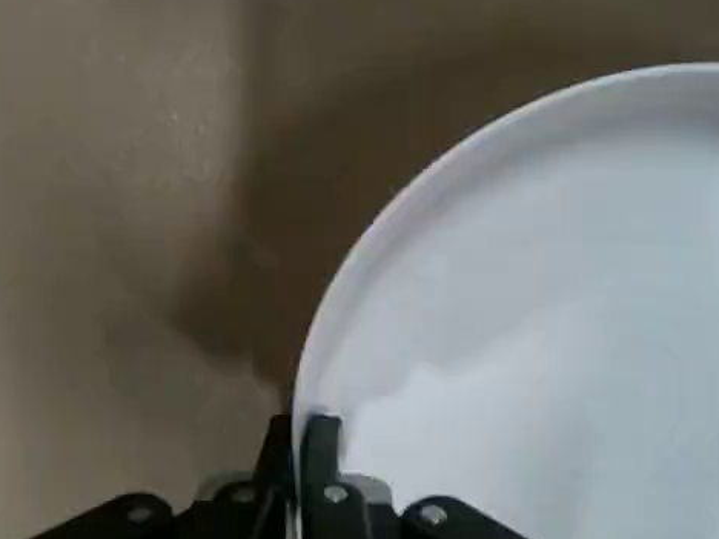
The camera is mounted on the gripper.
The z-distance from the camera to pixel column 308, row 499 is 11 cm.
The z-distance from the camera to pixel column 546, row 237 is 15 cm.
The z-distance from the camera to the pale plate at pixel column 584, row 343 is 16 cm.
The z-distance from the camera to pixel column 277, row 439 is 14 cm.
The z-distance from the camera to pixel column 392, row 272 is 14 cm.
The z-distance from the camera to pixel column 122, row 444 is 16 cm.
